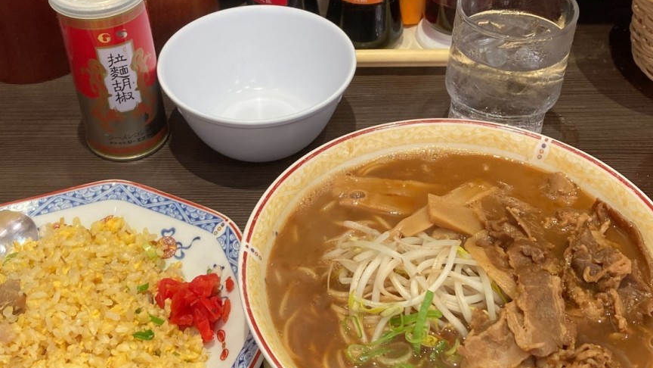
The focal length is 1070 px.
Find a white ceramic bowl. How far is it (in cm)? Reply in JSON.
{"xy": [258, 79], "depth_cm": 71.8}
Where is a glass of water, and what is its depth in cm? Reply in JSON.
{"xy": [509, 50], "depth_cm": 64.2}
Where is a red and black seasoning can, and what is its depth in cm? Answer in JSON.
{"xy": [111, 55], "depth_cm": 63.1}
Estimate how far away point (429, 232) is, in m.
0.580
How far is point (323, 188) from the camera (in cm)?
59.3
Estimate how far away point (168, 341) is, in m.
0.557
